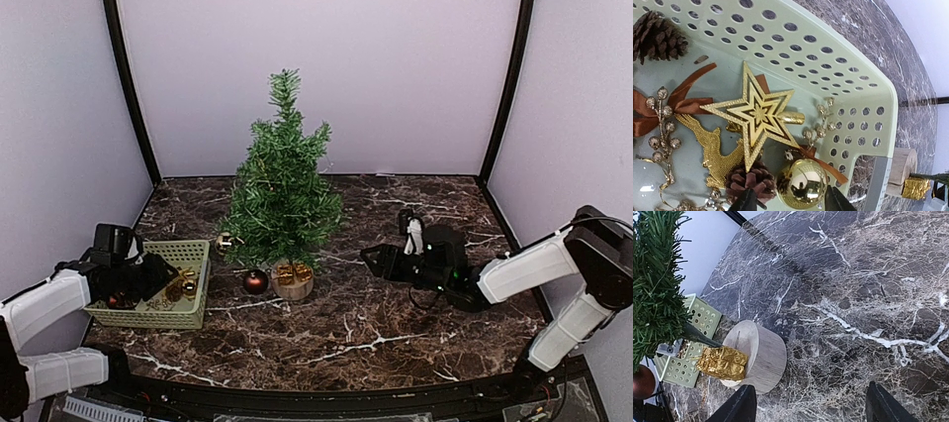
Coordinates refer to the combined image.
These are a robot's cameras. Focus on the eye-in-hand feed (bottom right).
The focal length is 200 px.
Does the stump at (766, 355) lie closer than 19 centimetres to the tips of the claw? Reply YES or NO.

YES

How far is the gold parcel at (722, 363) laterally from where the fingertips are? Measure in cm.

left 9.4 centimetres

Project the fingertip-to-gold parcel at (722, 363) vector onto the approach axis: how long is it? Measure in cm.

approximately 7.7 centimetres

